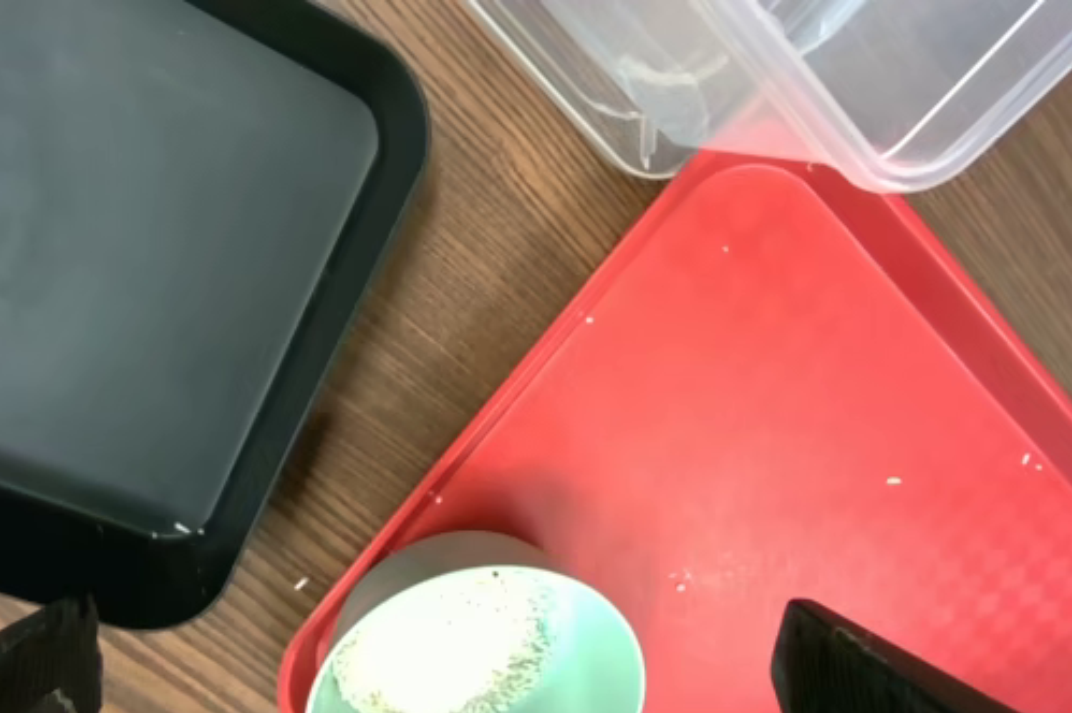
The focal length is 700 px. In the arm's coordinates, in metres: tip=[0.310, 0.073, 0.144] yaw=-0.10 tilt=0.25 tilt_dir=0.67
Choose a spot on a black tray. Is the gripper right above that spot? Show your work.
Black tray: at (37, 503)
Going straight down, the gripper lands at: (361, 361)
Gap right in the image: about -0.110 m
Gap up in the image: about -0.044 m
Image right, in the arm's axes = (cos(yaw), sin(yaw)) = (cos(-0.10), sin(-0.10)) = (0.995, -0.100)
Image up, in the arm's axes = (-sin(yaw), cos(yaw)) = (0.100, 0.995)
Move = gap right * image right + gap up * image up = -0.110 * (0.995, -0.100) + (-0.044) * (0.100, 0.995) = (-0.114, -0.033) m
New position = tip + move = (0.310, 0.073) + (-0.114, -0.033) = (0.196, 0.040) m
Distance to move = sqrt((-0.114)^2 + (-0.033)^2) = 0.119 m
Lined up (within 0.02 m)? 0.119 >= 0.02, so no
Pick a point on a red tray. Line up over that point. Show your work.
Red tray: at (776, 430)
Going straight down, the gripper lands at: (361, 361)
Gap right in the image: about 0.164 m
Gap up in the image: about -0.034 m
Image right, in the arm's axes = (cos(yaw), sin(yaw)) = (cos(-0.10), sin(-0.10)) = (0.995, -0.100)
Image up, in the arm's axes = (-sin(yaw), cos(yaw)) = (0.100, 0.995)
Move = gap right * image right + gap up * image up = 0.164 * (0.995, -0.100) + (-0.034) * (0.100, 0.995) = (0.160, -0.050) m
New position = tip + move = (0.310, 0.073) + (0.160, -0.050) = (0.470, 0.023) m
Distance to move = sqrt(0.160^2 + (-0.050)^2) = 0.168 m
Lined up to begin with (within 0.02 m)? 0.168 >= 0.02, so no
